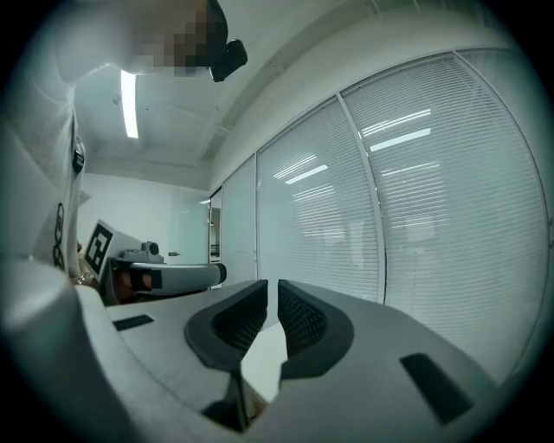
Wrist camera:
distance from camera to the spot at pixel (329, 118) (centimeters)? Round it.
about 80 centimeters
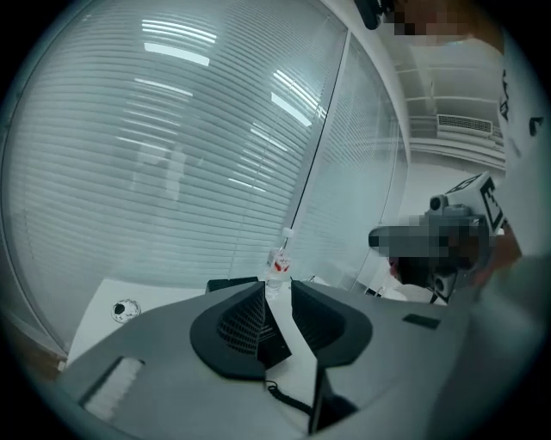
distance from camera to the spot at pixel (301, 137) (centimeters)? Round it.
about 39 centimeters
